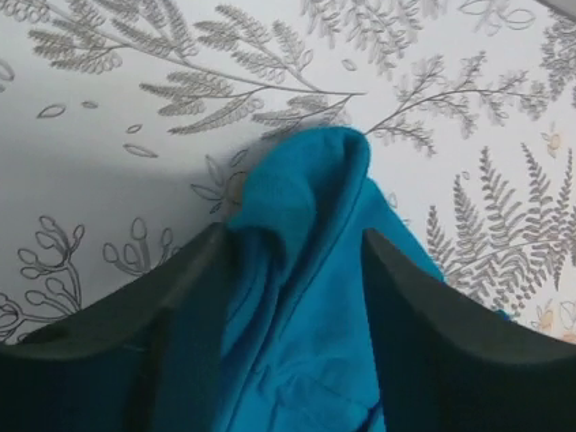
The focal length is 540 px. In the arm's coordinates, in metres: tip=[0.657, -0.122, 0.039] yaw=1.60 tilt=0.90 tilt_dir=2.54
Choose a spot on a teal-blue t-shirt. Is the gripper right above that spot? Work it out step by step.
Teal-blue t-shirt: at (300, 416)
Going straight down, the gripper lands at: (286, 234)
Error right in the image ≈ 0.012 m
Error up in the image ≈ -0.068 m
Image right, in the arm's axes = (cos(yaw), sin(yaw)) = (cos(1.60), sin(1.60)) = (-0.029, 1.000)
Image up, in the arm's axes = (-sin(yaw), cos(yaw)) = (-1.000, -0.029)
Move = error right × image right + error up × image up = 0.012 × (-0.029, 1.000) + (-0.068) × (-1.000, -0.029) = (0.068, 0.014) m
Target = tip + move = (0.657, -0.122) + (0.068, 0.014) = (0.725, -0.108) m
Length of the move = √(0.068² + 0.014²) = 0.069 m
Lined up (within 0.02 m)? 0.069 ≥ 0.02, so no
